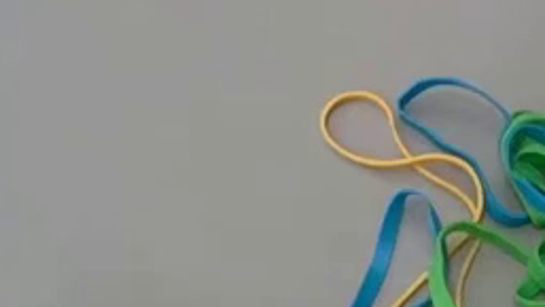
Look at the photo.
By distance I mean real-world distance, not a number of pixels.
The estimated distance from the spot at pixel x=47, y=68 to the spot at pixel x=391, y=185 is 0.161 metres.
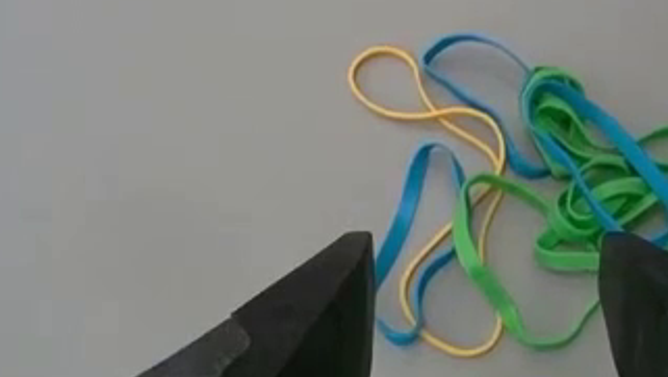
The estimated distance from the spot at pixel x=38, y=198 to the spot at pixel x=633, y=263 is 0.243 metres.
